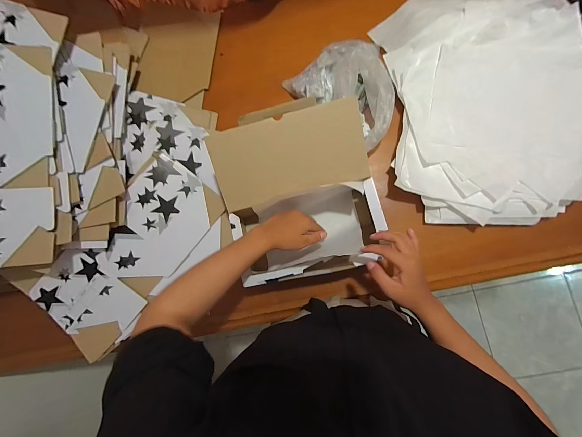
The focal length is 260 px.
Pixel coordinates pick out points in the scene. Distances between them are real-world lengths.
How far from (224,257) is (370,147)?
0.374m

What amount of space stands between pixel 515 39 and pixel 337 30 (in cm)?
39.0

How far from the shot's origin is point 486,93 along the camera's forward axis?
1.792 feet

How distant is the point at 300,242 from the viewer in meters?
0.467

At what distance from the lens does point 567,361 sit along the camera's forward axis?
1.170 m

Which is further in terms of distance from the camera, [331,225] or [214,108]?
[214,108]

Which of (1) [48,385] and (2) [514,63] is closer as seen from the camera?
(2) [514,63]

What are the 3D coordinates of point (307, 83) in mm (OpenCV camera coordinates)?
(36, -297, 575)

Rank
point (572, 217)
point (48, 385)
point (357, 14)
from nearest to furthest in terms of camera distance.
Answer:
1. point (572, 217)
2. point (357, 14)
3. point (48, 385)

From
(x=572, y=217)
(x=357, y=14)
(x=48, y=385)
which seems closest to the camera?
(x=572, y=217)

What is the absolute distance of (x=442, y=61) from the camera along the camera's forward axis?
0.552 metres

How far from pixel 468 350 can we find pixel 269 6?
2.811ft

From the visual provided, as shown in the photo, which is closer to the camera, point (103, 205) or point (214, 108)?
point (103, 205)

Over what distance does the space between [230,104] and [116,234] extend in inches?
15.85

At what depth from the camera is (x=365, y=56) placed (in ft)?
1.563

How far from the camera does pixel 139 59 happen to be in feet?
2.057

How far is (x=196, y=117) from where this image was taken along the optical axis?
24.76 inches

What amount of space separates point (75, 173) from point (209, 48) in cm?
42.6

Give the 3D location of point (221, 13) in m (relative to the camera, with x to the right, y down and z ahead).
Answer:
(-0.178, -0.526, 0.671)

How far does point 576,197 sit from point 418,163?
0.300 m

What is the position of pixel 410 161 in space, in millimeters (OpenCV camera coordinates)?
(244, -116, 533)

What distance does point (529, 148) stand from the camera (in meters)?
0.526

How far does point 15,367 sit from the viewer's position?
743 mm
